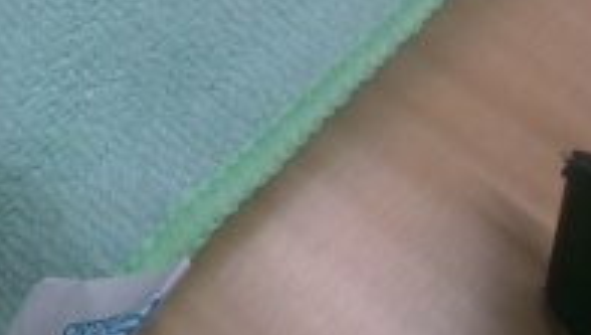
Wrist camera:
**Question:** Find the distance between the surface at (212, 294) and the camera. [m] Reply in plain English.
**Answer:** The estimated depth of the surface at (212, 294) from the camera is 0.099 m.

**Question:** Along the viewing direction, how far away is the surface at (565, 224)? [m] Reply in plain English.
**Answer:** The estimated depth of the surface at (565, 224) from the camera is 0.088 m.

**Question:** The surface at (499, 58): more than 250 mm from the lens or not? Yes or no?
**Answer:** No

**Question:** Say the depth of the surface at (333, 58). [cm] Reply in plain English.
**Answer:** The z-distance from the camera to the surface at (333, 58) is 10.6 cm.

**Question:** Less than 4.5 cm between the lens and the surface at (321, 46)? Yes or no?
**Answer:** No

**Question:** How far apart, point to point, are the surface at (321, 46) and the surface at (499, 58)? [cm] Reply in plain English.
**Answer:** Measured point to point, the surface at (321, 46) and the surface at (499, 58) are 3.6 cm apart.

